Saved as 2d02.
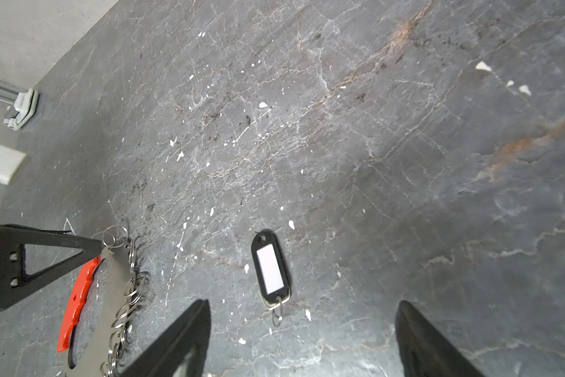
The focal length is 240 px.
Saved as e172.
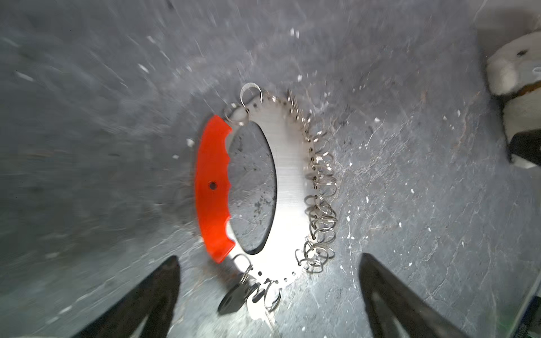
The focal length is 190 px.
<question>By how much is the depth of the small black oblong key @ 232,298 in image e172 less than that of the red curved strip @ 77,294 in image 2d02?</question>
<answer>5.1 in</answer>
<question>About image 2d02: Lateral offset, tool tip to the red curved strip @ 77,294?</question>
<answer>10.8 in left</answer>
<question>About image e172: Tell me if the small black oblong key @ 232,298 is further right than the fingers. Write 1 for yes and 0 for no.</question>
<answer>0</answer>
